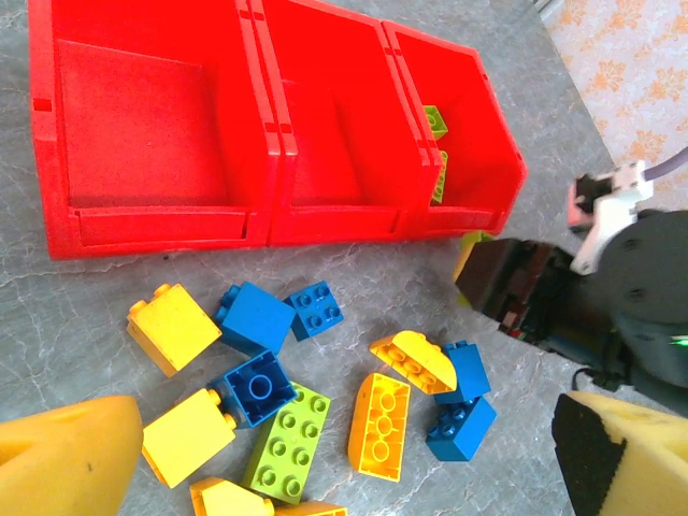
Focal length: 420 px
Estimate the true distance between the yellow lego at pixel [170, 327] and the yellow brick at pixel [416, 359].
A) 6.7 inches
B) 13.2 inches
C) 9.4 inches
D) 4.7 inches
Answer: A
What would you say the width of the blue brick at pixel [256, 387] is?
A) 7.1 inches
B) 1.5 inches
C) 3.3 inches
D) 0.7 inches
Answer: B
Measure the width of the yellow lego at pixel [170, 327] from the image.
A) 1.5 inches
B) 3.2 inches
C) 0.4 inches
D) 0.7 inches
Answer: A
